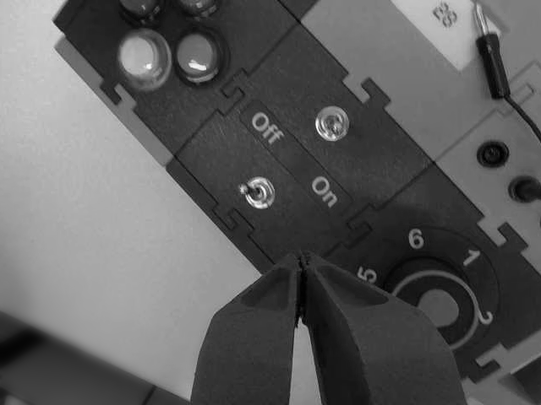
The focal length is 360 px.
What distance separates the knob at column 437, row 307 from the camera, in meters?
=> ~0.168 meters
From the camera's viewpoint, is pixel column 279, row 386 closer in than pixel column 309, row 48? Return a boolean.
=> true
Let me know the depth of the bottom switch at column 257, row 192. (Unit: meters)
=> ~0.202 meters
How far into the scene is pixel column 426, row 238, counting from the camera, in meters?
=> ~0.185 meters
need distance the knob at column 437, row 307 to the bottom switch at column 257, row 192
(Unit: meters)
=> ~0.108 meters
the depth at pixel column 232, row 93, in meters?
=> ~0.198 meters
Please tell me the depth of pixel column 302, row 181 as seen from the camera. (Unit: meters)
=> ~0.196 meters
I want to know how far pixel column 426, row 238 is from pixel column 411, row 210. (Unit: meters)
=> ~0.017 meters
